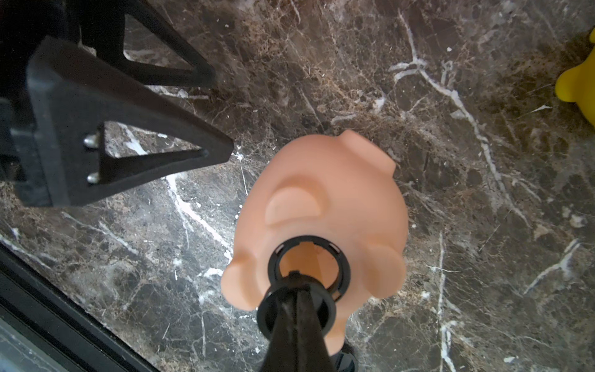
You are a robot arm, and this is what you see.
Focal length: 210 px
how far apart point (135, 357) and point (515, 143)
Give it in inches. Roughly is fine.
17 in.
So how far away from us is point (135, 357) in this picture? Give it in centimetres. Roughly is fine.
22 cm.
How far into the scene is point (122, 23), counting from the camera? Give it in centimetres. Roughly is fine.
13 cm.
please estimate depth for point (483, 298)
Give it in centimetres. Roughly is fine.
21 cm.
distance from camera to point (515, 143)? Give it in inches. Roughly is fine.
8 in.
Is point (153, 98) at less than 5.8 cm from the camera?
No.
